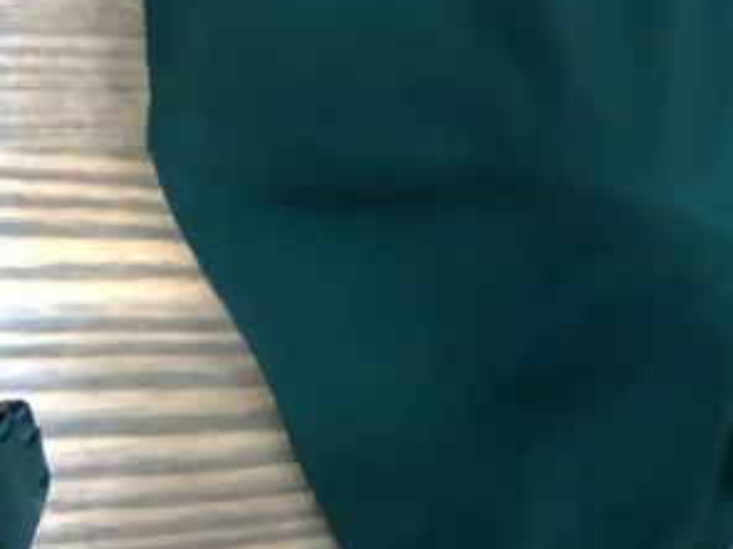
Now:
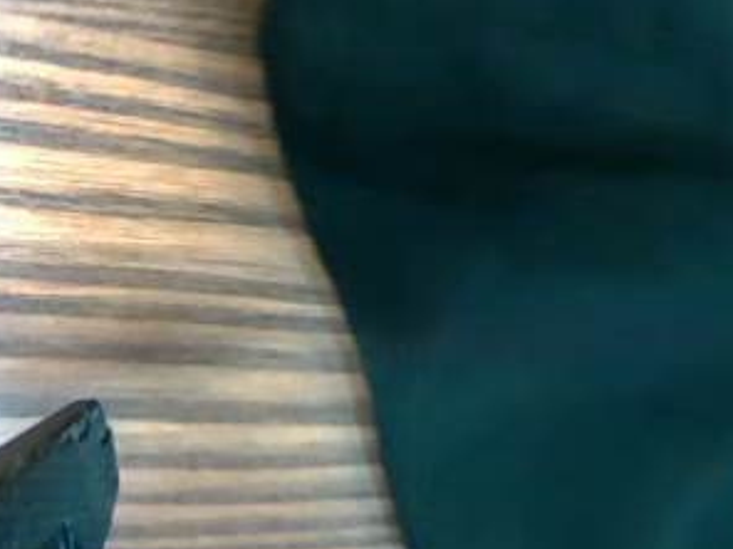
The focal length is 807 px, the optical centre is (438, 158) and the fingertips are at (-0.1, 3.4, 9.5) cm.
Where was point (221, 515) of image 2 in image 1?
[177, 515]
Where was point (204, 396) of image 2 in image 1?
[151, 413]
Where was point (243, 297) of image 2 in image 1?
[170, 332]
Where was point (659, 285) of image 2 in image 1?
[498, 296]
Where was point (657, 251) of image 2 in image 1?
[488, 268]
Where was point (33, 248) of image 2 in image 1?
[10, 308]
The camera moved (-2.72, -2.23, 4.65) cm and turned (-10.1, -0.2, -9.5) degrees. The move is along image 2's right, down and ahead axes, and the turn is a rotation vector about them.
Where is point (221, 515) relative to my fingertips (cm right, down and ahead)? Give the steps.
In image 1: (177, 515)
Lens distortion: small
Corrected for the turn = (177, 515) rotated by (10.1, 0.2, 9.5) degrees = (153, 312)
Shift in y = 312 - 515 = -203 px
Pixels from centre = 312 - 158 = 154 px
Depth = (focal length * move down - pixels from centre * move ahead) / shift = (807 * (-2.23) - 154 * 4.65) / (-203) = (-1799.61 - 716.1) / (-203) = -2515.71 / (-203) = 12.4 cm
Right of the camera = (x - centre x) * depth / focal length = (221 - 438) * 12.4 / 807 = -3.3 cm
Down from the camera = (y - centre y) * depth / focal length = (515 - 158) * 12.4 / 807 = 5.5 cm
Offset = (right, down, depth) - fingertips = (-3.3, 5.5, 12.4) - (-0.1, 3.4, 9.5) = (-3.2, 2.1, 2.9) cm
Would the fingertips close on that exact spot? no
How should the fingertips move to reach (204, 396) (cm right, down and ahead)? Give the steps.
In image 1: (151, 413)
Lens distortion: small
Corrected for the turn = (151, 413) rotated by (10.1, 0.2, 9.5) degrees = (138, 216)
Shift in y = 216 - 396 = -180 px
Pixels from centre = 216 - 158 = 58 px
Depth = (focal length * move down - pixels from centre * move ahead) / shift = (807 * (-2.23) - 58 * 4.65) / (-180) = (-1799.61 - 269.7) / (-180) = -2069.31 / (-180) = 11.5 cm
Right of the camera = (x - centre x) * depth / focal length = (204 - 438) * 11.5 / 807 = -3.3 cm
Down from the camera = (y - centre y) * depth / focal length = (396 - 158) * 11.5 / 807 = 3.4 cm
Offset = (right, down, depth) - fingertips = (-3.3, 3.4, 11.5) - (-0.1, 3.4, 9.5) = (-3.2, 0.0, 2.0) cm
Would the fingertips close on that exact spot? no
